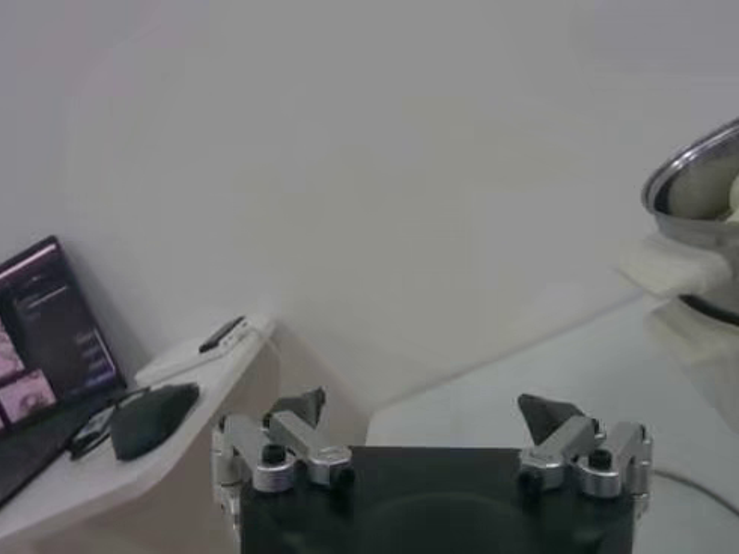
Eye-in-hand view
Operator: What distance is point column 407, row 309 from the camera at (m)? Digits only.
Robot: 0.713
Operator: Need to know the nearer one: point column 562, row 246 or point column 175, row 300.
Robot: point column 562, row 246
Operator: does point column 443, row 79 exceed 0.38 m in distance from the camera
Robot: yes
